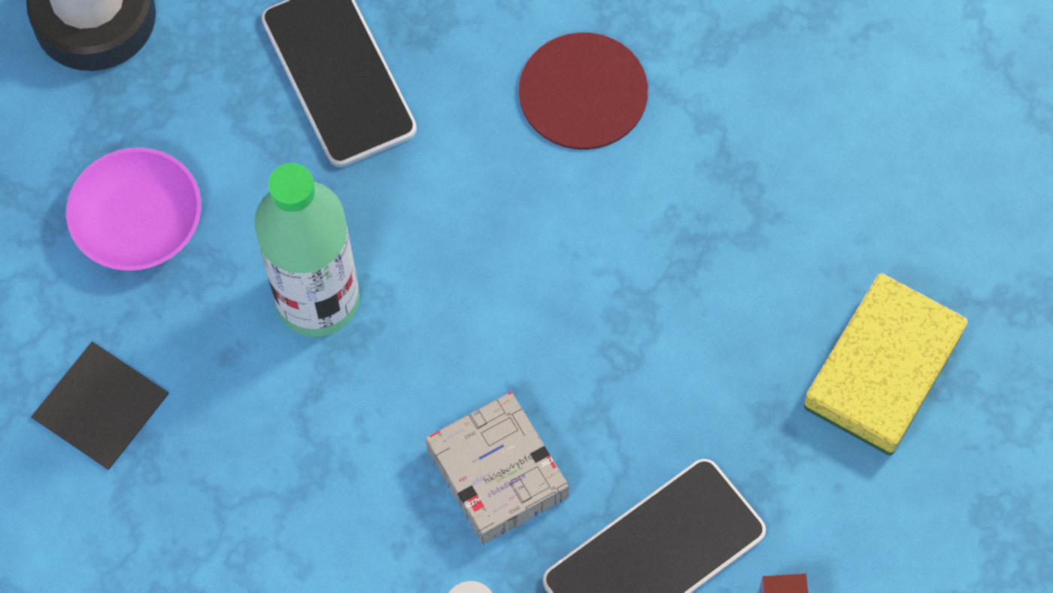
### Please tell me the depth of the sponge @ [884, 364] as seen from the camera. [meters]
It's 1.79 m away.

### Between the tile @ [100, 405] and the phone @ [665, 539], what's the distance? [meters]
Roughly 0.42 m.

### So how far away from us is the tile @ [100, 405] in this picture? [meters]
The tile @ [100, 405] sits about 1.81 m away.

### Estimate, in the real 3D scene, the distance from the sponge @ [884, 364] to the spot at pixel [655, 576]. [meters]
Roughly 0.23 m in a straight line.

### Give me the direct distance from the spot at pixel [899, 427] to the spot at pixel [467, 438]. [meters]
Best guess: 0.31 m.

### What distance separates the phone @ [665, 539] from the camera? [meters]
1.76 m from the camera.

